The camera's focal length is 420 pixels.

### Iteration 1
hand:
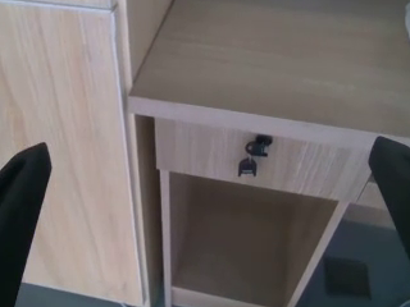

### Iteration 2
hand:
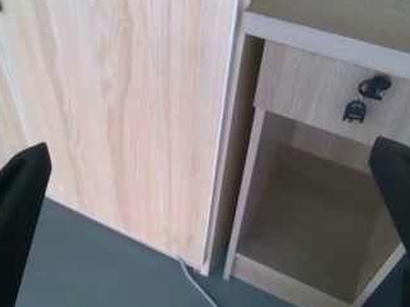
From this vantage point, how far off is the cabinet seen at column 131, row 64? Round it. Looks like 63cm.
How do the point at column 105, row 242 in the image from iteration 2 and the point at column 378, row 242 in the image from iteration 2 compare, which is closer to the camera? The closer one is the point at column 378, row 242 in the image from iteration 2.
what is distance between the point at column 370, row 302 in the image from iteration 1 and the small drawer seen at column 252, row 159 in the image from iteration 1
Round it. Roughly 73cm in a straight line.
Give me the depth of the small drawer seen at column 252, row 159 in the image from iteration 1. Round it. Estimated at 55cm.
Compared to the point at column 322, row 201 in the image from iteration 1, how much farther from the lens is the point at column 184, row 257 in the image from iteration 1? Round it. That's about 24cm.
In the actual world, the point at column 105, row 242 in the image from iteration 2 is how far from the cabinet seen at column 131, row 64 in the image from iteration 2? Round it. roughly 58cm
